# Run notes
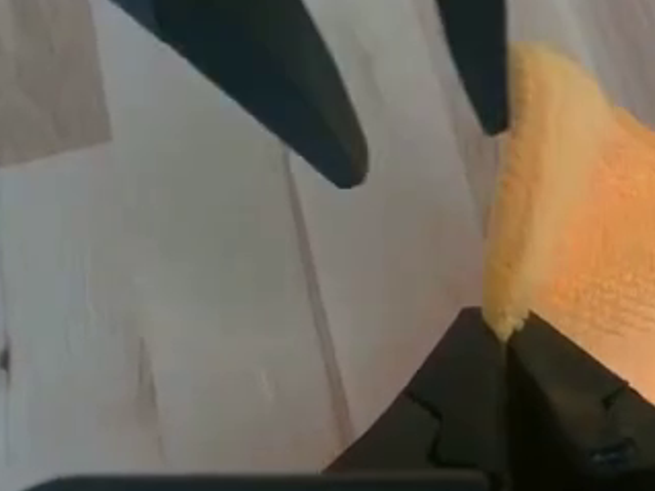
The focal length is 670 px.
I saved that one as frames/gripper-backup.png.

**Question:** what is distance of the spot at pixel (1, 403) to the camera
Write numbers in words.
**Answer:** Seventeen centimetres.

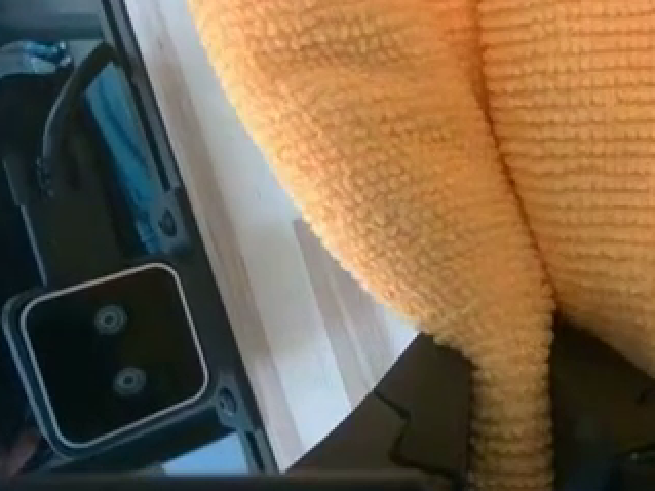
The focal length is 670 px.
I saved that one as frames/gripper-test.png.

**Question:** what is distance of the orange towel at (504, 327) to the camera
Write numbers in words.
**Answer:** Eight centimetres.

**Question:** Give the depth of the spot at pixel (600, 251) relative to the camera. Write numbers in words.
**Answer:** Eight centimetres.

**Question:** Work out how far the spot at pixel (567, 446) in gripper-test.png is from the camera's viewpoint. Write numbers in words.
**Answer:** Eight centimetres.

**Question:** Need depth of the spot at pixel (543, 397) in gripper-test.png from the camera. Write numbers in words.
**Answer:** Eight centimetres.

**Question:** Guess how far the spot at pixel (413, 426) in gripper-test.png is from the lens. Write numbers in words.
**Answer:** Seven centimetres.

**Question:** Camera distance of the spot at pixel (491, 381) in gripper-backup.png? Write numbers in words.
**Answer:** Eight centimetres.

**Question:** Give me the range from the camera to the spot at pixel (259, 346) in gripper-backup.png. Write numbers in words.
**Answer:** Seventeen centimetres.

